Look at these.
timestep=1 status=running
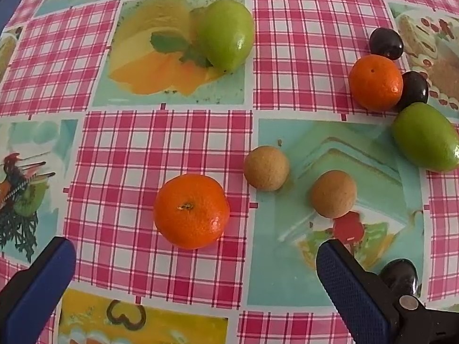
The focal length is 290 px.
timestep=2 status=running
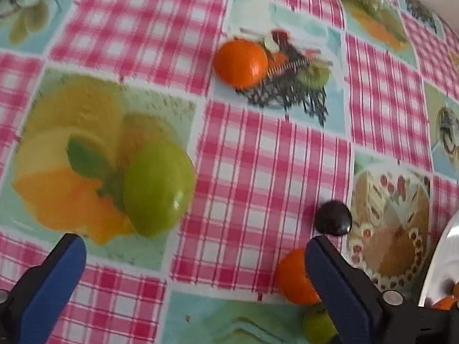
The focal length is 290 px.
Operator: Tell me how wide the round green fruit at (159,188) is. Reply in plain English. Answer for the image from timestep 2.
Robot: Just about 0.045 m.
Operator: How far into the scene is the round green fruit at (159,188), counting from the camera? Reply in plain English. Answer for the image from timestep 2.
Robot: It's about 0.148 m away.
